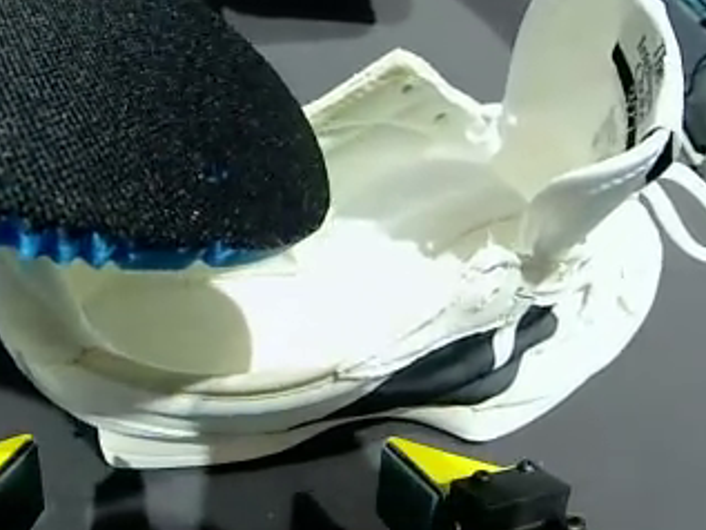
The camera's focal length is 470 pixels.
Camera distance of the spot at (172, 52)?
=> 3 in.
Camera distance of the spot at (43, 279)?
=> 3 in.
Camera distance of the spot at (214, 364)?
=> 4 in.
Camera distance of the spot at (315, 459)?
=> 7 in.
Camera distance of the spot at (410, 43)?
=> 13 in.
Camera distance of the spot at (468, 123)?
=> 6 in.
